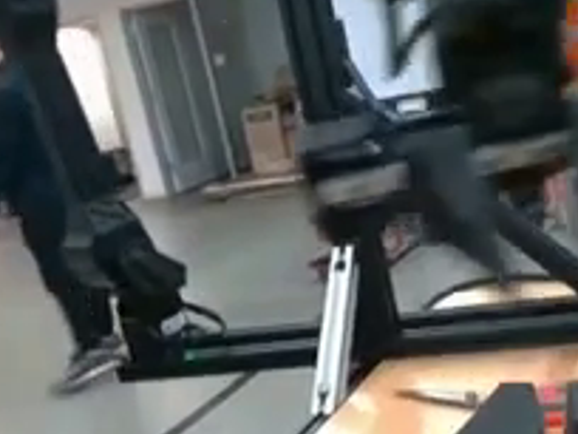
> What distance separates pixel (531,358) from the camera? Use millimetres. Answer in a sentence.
Relative to the camera, pixel (531,358) sits at a depth of 711 millimetres.
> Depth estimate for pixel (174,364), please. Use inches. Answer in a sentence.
Pixel (174,364) lies at roughly 35.2 inches from the camera.
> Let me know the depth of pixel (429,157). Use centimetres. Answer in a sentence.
Looking through the camera, pixel (429,157) is about 35.4 centimetres away.
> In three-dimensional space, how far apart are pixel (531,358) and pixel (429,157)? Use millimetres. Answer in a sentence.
distance from pixel (531,358) to pixel (429,157) is roughly 407 millimetres
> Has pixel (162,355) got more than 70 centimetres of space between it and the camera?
yes
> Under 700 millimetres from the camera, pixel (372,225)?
yes
